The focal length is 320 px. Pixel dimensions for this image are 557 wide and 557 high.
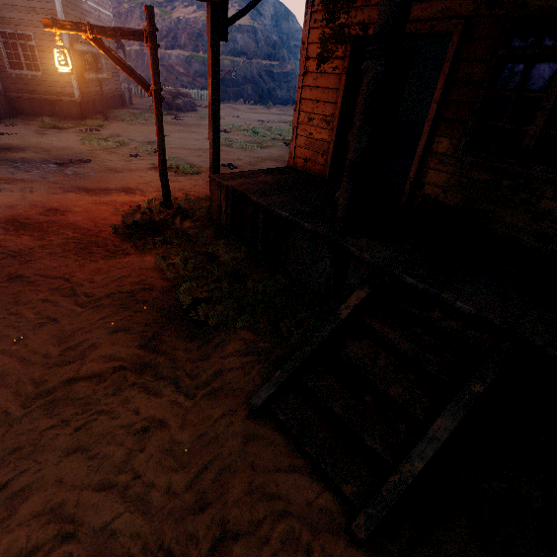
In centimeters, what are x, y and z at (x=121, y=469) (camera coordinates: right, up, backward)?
(-119, -145, -234)

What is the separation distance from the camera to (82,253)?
4889 millimetres

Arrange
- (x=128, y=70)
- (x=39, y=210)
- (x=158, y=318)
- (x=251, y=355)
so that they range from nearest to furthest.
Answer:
(x=251, y=355) < (x=158, y=318) < (x=128, y=70) < (x=39, y=210)

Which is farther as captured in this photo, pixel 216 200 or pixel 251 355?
pixel 216 200

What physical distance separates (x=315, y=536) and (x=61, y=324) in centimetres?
332

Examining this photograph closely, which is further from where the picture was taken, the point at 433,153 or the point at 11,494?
the point at 433,153

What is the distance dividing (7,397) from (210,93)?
496 centimetres

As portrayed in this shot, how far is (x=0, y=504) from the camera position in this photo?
6.79 ft

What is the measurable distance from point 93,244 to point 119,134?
10550 millimetres

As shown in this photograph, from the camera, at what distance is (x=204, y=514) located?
2.15m

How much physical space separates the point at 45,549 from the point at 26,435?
36.0 inches

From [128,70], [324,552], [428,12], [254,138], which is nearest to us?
[324,552]

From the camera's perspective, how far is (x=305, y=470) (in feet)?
8.18

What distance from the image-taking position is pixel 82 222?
5836 mm

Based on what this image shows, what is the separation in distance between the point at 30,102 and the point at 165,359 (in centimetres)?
1782

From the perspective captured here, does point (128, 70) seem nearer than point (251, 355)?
No

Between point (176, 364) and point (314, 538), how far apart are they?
6.23 feet

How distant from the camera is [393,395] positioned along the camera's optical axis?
2588mm

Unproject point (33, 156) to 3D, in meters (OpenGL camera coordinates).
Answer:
(-7.54, 3.73, -9.38)

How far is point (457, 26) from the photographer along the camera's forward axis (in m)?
3.87

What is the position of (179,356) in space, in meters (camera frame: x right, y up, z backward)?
(-1.07, -0.83, -3.34)

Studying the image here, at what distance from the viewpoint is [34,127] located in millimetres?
12806

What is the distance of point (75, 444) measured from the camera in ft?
8.01
